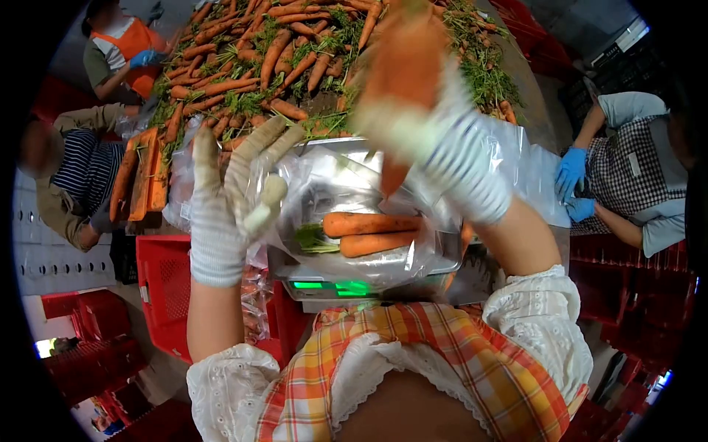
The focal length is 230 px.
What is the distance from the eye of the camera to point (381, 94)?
0.351 feet

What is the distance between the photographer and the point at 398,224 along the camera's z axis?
0.354 meters

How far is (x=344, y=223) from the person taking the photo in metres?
0.352

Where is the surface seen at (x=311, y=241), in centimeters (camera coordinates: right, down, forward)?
(-7.8, 3.4, 36.2)

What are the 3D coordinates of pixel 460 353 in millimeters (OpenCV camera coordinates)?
(105, 139, 190)

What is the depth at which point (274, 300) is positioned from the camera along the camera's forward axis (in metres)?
0.480

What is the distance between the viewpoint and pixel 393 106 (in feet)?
0.348

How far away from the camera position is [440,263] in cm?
36.8

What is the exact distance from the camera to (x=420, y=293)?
44.3 cm

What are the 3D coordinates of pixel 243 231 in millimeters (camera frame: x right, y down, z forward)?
(-107, 11, 190)

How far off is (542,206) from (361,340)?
0.588 meters

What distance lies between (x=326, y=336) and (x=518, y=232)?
25.4 centimetres

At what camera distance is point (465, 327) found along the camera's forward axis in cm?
22.0

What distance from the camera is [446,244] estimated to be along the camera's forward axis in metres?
0.381
